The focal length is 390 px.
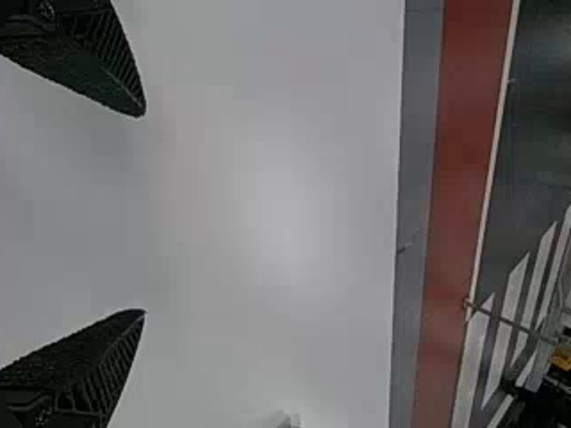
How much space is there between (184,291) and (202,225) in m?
0.055

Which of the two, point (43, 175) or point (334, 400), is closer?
point (43, 175)

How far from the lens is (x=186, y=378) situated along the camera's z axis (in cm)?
33.7

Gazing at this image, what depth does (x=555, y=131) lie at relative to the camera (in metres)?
3.760

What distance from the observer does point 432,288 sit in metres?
2.732

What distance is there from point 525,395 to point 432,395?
211.15 inches

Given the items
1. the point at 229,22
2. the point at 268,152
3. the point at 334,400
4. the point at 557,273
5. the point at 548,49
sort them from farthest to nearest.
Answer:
the point at 557,273, the point at 548,49, the point at 334,400, the point at 268,152, the point at 229,22

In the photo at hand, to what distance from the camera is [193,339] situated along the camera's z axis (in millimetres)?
330

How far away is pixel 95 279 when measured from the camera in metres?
0.258

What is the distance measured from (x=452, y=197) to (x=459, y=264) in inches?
28.31

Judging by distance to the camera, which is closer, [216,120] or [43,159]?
[43,159]

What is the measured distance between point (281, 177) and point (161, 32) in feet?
0.484

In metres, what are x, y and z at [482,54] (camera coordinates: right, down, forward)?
(1.167, -0.946, 2.227)

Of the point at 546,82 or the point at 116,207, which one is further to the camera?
the point at 546,82

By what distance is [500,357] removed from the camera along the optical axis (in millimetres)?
4989

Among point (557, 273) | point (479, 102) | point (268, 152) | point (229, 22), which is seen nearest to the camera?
point (229, 22)

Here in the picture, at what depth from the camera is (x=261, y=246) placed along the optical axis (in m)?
0.350

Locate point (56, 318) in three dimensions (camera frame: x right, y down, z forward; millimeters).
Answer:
(-146, 66, 249)

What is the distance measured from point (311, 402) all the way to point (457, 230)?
2558 mm

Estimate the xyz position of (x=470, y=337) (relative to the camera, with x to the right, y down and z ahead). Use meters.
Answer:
(1.836, 1.233, 3.764)

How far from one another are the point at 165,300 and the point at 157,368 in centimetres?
6.0

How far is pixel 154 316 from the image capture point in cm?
29.7

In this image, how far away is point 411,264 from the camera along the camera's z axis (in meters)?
2.385
